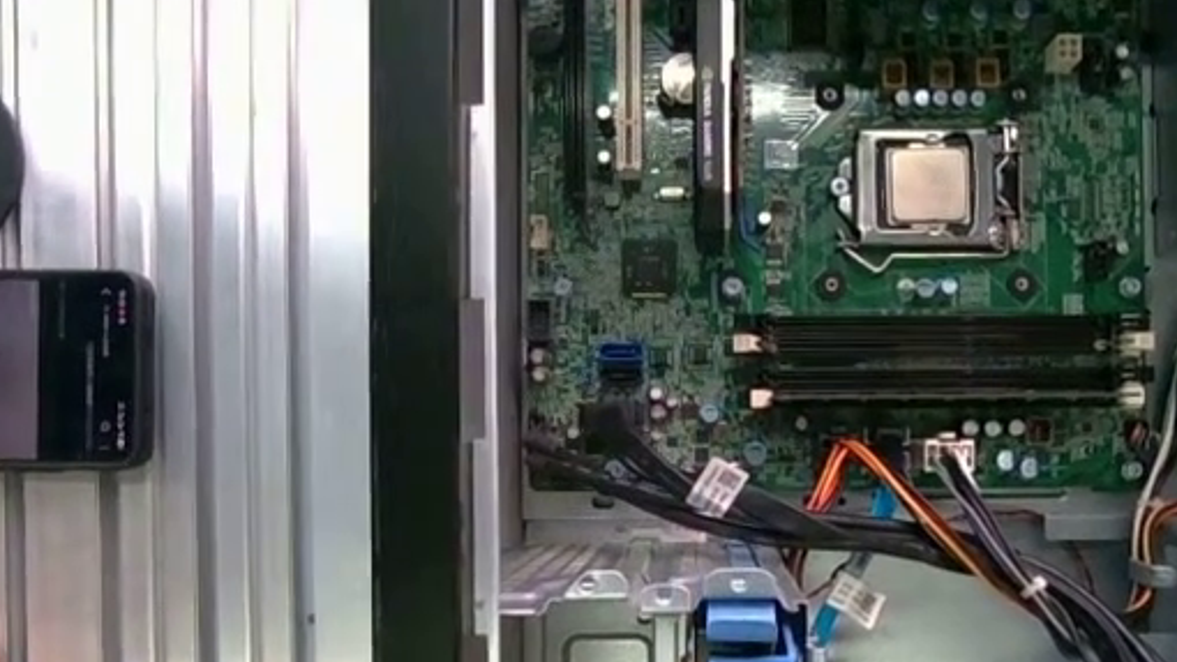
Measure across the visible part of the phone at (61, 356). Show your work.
True size ≈ 7.9 cm
Edge pixels: (61, 271), (61, 469)
Size in pixels = 469 - 271 = 198 px
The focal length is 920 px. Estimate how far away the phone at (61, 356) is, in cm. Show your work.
Distance from the camera = focal length × true size / size in pixels = 920 × 7.9 / 198 = 36.7 cm
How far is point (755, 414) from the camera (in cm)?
35.6
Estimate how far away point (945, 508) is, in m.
0.365
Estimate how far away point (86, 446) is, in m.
0.359
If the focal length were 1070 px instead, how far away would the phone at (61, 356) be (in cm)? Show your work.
Distance from the camera = focal length × true size / size in pixels = 1070 × 7.9 / 198 = 42.7 cm
